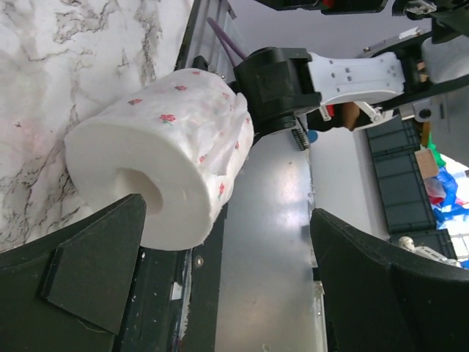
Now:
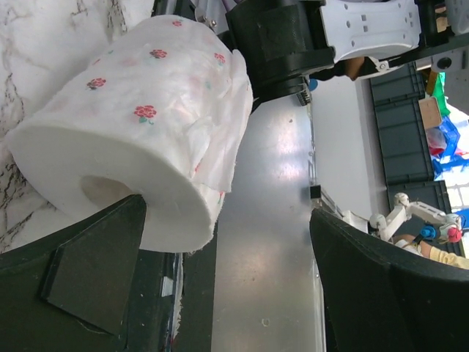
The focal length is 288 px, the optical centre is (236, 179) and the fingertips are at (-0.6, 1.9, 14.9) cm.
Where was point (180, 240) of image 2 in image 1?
[184, 234]
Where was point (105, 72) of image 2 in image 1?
[141, 96]
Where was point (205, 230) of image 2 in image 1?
[206, 219]
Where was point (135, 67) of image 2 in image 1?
[163, 94]
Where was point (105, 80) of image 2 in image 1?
[141, 100]
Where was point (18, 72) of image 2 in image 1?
[80, 104]
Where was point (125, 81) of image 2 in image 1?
[155, 101]
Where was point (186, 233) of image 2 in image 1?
[189, 224]
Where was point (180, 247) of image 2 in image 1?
[184, 242]
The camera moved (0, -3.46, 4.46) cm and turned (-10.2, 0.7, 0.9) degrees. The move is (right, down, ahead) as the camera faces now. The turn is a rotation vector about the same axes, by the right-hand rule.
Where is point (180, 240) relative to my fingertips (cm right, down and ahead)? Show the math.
Match in image 1: (184, 234)
Lens distortion: small
Corrected for the turn = (184, 234) rotated by (10.2, -0.7, -0.9) degrees = (182, 183)
Shift in y = 183 − 240 = -57 px
Pixels from centre = 183 − 179 = 4 px
Depth = (focal length × move down − pixels from centre × move ahead) / shift = (288 × (-3.46) − 4 × 4.46) / (-57) = (-996.48 − 17.84) / (-57) = -1014.32 / (-57) = 17.8 cm
Right of the camera = (x − centre x) × depth / focal length = (180 − 236) × 17.8 / 288 = -3.5 cm
Down from the camera = (y − centre y) × depth / focal length = (240 − 179) × 17.8 / 288 = 3.8 cm
Offset = (right, down, depth) − fingertips = (-3.5, 3.8, 17.8) − (-0.6, 1.9, 14.9) = (-2.9, 1.9, 2.9) cm
Between the fingers? no
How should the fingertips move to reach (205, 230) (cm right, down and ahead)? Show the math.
Match in image 1: (206, 219)
Lens distortion: small
Corrected for the turn = (206, 219) rotated by (10.2, -0.7, -0.9) degrees = (203, 168)
Shift in y = 168 − 230 = -62 px
Pixels from centre = 168 − 179 = -11 px
Depth = (focal length × move down − pixels from centre × move ahead) / shift = (288 × (-3.46) − (-11) × 4.46) / (-62) = (-996.48 − (-49.06)) / (-62) = -947.42 / (-62) = 15.3 cm
Right of the camera = (x − centre x) × depth / focal length = (205 − 236) × 15.3 / 288 = -1.6 cm
Down from the camera = (y − centre y) × depth / focal length = (230 − 179) × 15.3 / 288 = 2.7 cm
Offset = (right, down, depth) − fingertips = (-1.6, 2.7, 15.3) − (-0.6, 1.9, 14.9) = (-1.0, 0.8, 0.4) cm
Between the fingers? yes
